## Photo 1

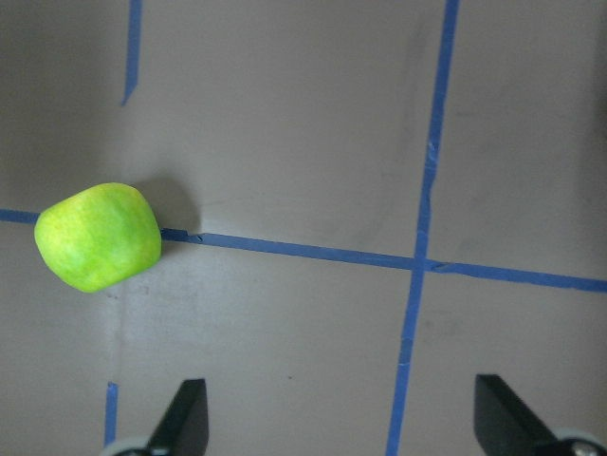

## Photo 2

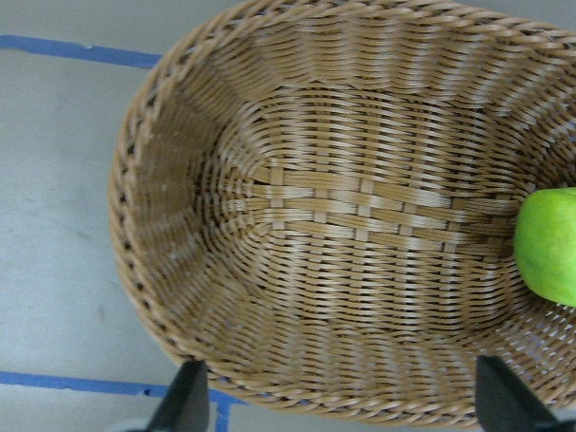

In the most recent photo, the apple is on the right.
